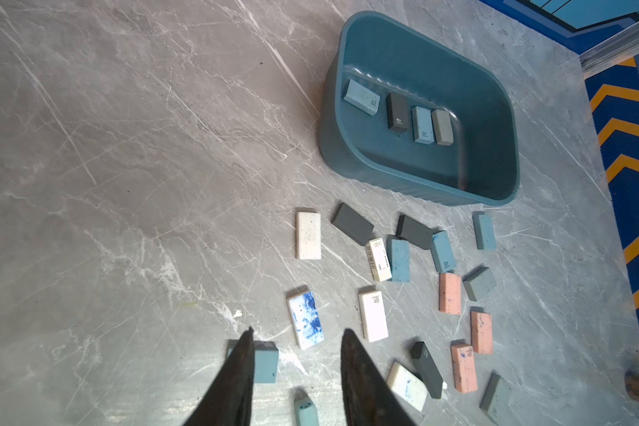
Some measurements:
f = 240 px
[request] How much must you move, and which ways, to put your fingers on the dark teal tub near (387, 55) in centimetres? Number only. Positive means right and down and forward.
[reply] +10.6, -10.7, +27.2
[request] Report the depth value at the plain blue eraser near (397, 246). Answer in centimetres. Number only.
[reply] 27.6
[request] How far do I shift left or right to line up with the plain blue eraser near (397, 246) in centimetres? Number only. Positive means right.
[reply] +11.1
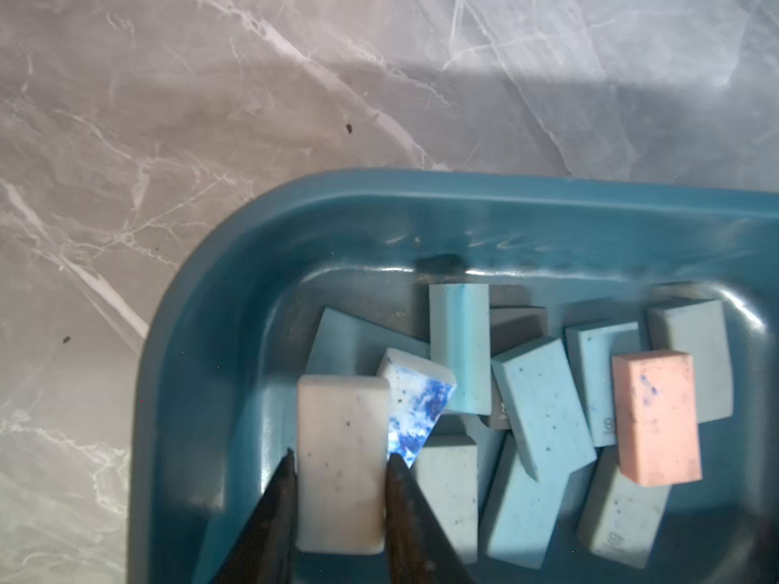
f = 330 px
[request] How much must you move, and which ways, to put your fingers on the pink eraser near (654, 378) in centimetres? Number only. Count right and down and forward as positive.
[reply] +11.2, -0.7, +2.9
